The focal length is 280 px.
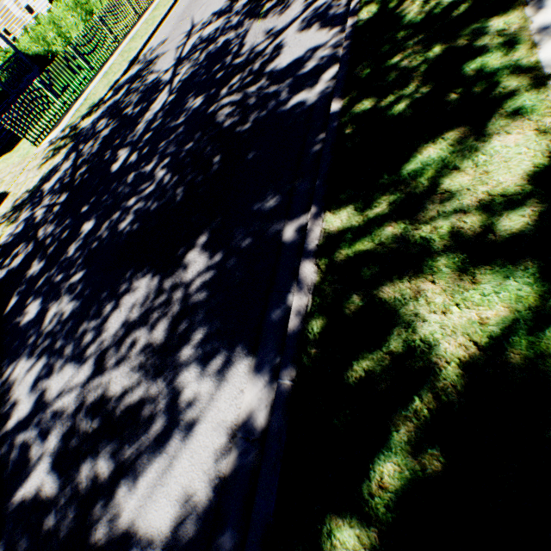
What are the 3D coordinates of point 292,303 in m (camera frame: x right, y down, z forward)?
(0.17, 0.28, 2.74)

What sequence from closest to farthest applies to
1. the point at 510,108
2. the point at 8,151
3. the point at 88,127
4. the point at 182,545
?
the point at 182,545 → the point at 510,108 → the point at 88,127 → the point at 8,151

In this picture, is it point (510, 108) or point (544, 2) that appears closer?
point (510, 108)

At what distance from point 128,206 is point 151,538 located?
4.91m

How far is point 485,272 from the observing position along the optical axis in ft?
6.60

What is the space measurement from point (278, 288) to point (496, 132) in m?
2.47

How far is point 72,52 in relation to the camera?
12.1 m

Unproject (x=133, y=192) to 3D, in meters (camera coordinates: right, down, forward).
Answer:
(-2.79, -1.64, 5.42)

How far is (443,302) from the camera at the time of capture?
2.04 metres

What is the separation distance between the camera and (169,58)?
8812 millimetres

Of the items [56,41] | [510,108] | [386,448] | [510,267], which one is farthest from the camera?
[56,41]

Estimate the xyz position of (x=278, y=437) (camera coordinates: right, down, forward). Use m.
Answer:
(0.02, 1.24, 2.11)

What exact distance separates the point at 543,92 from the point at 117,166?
731cm

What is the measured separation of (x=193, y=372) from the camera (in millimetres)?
2869

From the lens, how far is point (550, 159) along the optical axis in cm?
218

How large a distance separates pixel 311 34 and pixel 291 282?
5.26 m

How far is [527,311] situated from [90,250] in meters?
6.09

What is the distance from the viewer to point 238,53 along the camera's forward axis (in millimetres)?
6383

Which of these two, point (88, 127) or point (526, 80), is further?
point (88, 127)

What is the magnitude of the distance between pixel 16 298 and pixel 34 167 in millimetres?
6959

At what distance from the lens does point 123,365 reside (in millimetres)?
3352

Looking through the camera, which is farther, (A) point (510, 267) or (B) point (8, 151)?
(B) point (8, 151)

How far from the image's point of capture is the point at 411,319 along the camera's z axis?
208 centimetres
